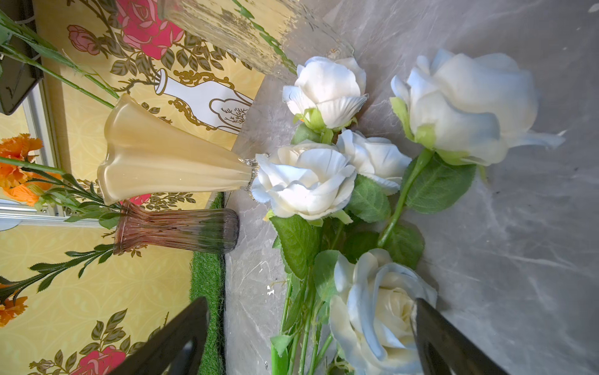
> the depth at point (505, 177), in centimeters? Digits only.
13.8
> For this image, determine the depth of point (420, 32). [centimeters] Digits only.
20.4
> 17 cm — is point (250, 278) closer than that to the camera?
no
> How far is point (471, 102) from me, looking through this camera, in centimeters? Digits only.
11.1
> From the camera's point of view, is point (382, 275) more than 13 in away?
no
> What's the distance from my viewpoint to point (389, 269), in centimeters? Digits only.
15.2
